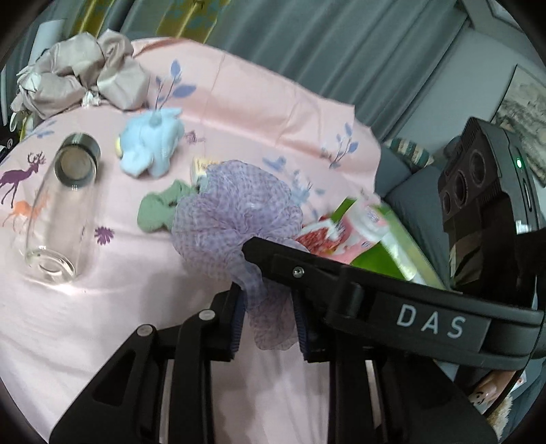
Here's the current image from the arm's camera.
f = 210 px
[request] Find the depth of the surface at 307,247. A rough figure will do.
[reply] 27 cm
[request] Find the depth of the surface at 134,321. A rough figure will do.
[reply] 13 cm
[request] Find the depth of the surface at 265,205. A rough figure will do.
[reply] 14 cm
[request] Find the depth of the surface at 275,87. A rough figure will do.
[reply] 53 cm
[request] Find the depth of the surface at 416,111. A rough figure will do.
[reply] 116 cm
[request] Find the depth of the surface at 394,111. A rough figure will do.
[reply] 118 cm
